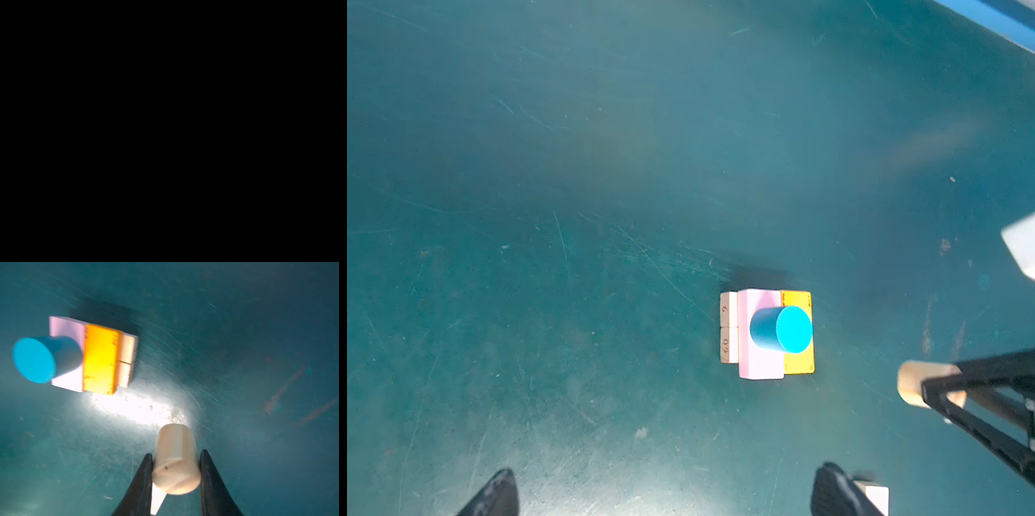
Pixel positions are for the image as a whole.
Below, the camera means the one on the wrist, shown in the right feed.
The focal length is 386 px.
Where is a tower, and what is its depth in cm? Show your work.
Pixel: (770, 336)
Edge pixels: (720, 333), (812, 333)
Apparent size = 812 - 720 = 92 px
Real size ≈ 6.6 cm
Distance = focal length × real size / apparent size = 386 × 6.6 / 92 = 27.7 cm
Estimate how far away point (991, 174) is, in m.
0.461
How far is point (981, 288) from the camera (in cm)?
42.5
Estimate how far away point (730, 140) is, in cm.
33.1
